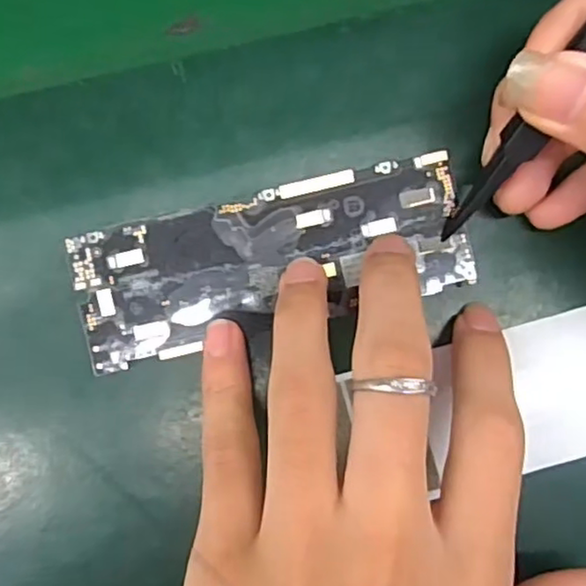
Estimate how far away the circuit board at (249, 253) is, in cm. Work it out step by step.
Opposite edges: (73, 292), (455, 199)
True span ≈ 12.6 cm
Apparent span = √((455 - 73)² + (292 - 199)²) = 393 px
Focal length ≈ 640 px
Depth = focal length · true span / apparent span = 640 · 12.6 / 393 = 20.5 cm
